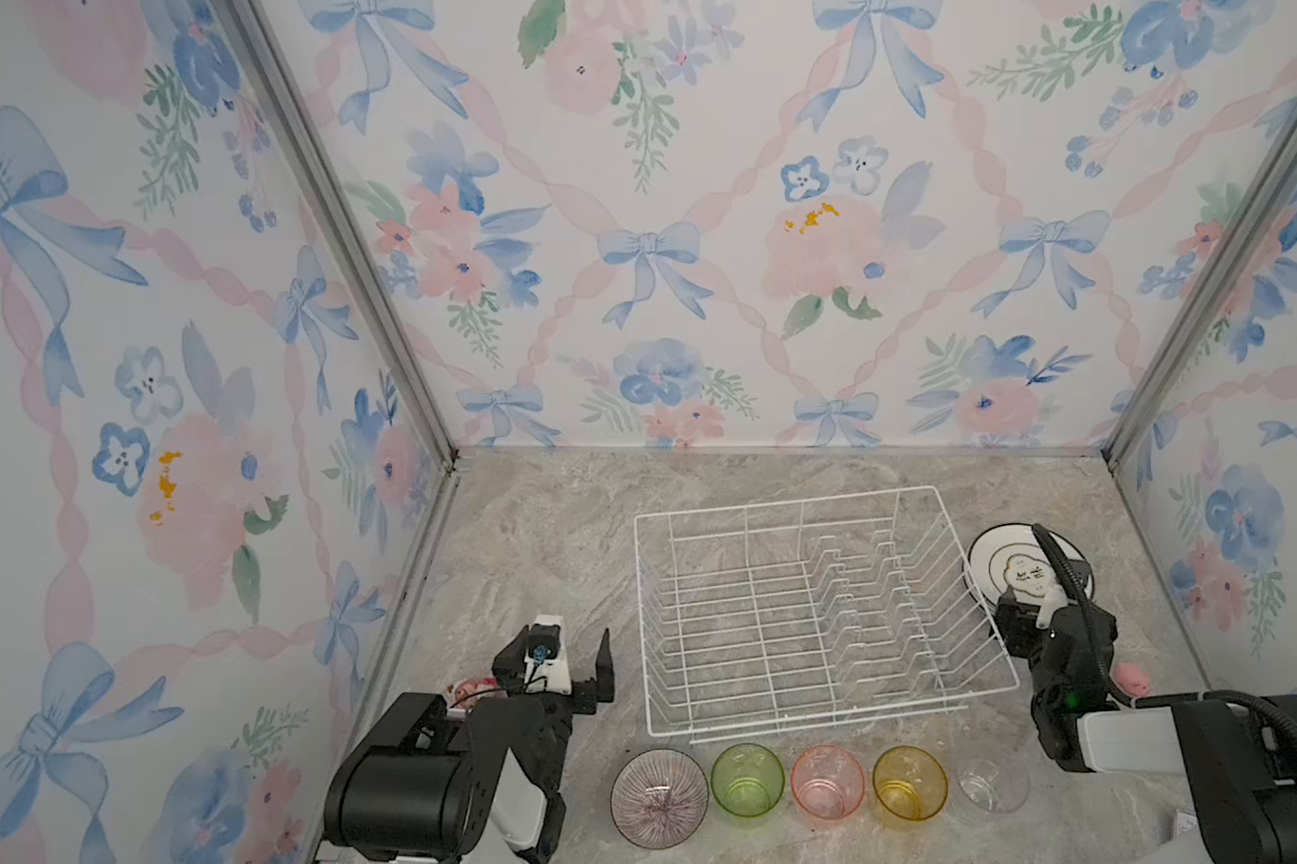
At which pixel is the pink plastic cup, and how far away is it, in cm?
(828, 782), 86.3 cm
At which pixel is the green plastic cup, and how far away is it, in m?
(748, 779), 0.863 m
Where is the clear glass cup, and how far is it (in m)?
(986, 785), 0.866 m
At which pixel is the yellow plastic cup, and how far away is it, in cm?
(910, 783), 85.8 cm
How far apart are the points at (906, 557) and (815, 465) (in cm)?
23.3
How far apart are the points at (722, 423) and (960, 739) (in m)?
0.64
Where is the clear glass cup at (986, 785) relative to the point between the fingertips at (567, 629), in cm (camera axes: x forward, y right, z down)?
-2.2, 52.3, 18.9
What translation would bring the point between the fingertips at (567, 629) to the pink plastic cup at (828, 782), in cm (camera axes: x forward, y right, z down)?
-2.5, 32.7, 18.5
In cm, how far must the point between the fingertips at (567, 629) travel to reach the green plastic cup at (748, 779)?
29.3
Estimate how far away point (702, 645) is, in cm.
99.2
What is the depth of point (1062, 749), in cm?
71.1
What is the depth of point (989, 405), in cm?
119.7
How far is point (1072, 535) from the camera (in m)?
1.12
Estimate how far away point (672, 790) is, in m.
0.85
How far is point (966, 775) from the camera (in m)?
0.87
